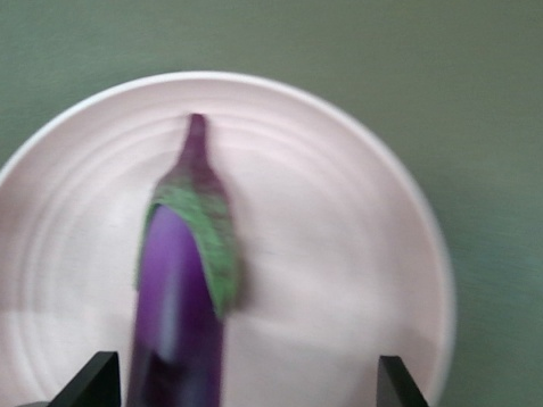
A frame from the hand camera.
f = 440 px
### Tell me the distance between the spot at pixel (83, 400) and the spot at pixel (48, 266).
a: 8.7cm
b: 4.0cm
a

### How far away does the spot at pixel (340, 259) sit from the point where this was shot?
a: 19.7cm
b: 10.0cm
a

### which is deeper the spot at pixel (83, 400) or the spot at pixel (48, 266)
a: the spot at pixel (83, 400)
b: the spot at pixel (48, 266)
b

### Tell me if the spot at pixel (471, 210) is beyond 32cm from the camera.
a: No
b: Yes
a

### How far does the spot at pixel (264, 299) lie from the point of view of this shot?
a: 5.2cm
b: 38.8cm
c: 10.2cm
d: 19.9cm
d

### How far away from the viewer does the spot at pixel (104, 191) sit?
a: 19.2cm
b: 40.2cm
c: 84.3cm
a

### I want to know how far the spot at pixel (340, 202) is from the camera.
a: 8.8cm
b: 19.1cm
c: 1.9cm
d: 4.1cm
b

